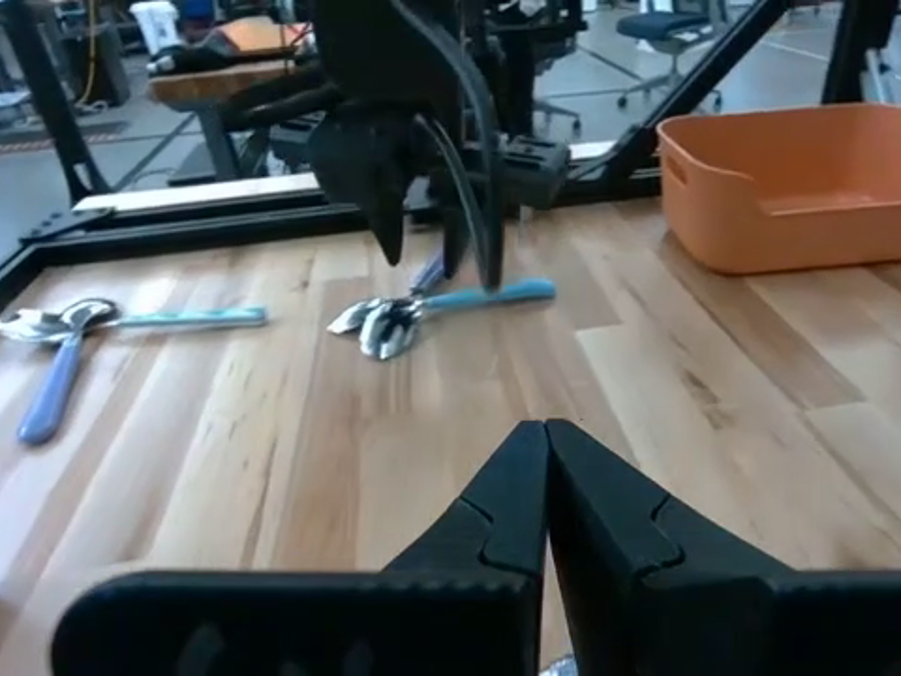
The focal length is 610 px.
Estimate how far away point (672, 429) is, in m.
0.31
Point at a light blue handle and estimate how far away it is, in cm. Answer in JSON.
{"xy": [530, 290], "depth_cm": 41.9}
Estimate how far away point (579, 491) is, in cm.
7.9
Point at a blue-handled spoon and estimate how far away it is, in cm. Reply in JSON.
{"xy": [391, 322], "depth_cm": 39.9}
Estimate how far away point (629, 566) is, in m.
0.06
